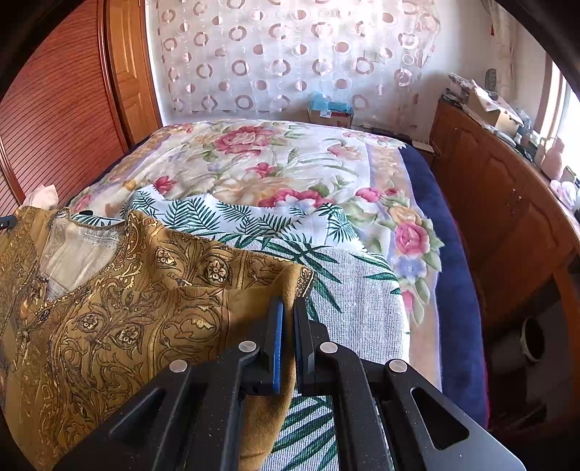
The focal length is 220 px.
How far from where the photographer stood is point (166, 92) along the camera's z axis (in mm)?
1390

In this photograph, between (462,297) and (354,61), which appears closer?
(462,297)

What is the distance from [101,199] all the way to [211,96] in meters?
1.349

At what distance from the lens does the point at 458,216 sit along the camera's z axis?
109.2 centimetres

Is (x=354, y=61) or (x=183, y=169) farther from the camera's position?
(x=354, y=61)

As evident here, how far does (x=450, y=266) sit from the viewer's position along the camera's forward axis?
0.381m

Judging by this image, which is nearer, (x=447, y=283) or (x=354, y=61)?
(x=447, y=283)

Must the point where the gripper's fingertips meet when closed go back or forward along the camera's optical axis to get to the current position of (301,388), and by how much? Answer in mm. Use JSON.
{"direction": "back", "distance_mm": 63}

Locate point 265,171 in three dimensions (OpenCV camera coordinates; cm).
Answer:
(-6.2, -20.3, 57.0)

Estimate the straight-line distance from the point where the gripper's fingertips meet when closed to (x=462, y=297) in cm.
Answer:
38.6

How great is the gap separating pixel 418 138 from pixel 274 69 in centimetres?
120.2

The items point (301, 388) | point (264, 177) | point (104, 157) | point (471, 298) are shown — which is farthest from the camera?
point (104, 157)

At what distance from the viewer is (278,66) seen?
4.013 feet

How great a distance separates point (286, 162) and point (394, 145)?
0.524 meters

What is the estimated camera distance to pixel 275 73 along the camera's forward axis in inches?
49.70

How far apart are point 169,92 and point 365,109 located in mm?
1610

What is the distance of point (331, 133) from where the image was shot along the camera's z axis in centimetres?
82.2

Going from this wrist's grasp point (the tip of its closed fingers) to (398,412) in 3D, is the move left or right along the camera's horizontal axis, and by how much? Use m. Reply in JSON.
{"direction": "right", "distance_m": 0.031}

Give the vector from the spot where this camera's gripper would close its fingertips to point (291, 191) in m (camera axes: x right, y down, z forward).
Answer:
(0.005, -0.168, 0.379)

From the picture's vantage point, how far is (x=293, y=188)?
516 millimetres

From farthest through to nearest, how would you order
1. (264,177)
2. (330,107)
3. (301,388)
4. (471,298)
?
1. (330,107)
2. (264,177)
3. (471,298)
4. (301,388)

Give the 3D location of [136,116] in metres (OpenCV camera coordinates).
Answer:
(-1.263, -1.102, 1.321)

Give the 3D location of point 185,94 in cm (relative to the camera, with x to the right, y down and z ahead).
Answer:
(-86.0, -128.6, 140.9)

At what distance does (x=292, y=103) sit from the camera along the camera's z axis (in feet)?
4.685

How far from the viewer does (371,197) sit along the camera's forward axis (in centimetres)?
51.5

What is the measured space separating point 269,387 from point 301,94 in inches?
68.87

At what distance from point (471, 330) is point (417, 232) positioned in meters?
0.244
